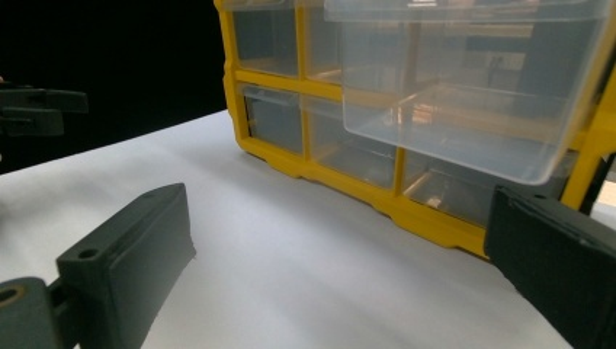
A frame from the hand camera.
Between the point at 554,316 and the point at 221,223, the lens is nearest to the point at 554,316.
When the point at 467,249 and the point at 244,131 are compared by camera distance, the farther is the point at 244,131.
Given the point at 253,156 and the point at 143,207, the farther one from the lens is the point at 253,156.
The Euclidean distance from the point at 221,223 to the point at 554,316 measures 0.289 m.
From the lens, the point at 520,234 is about 0.081 m away.
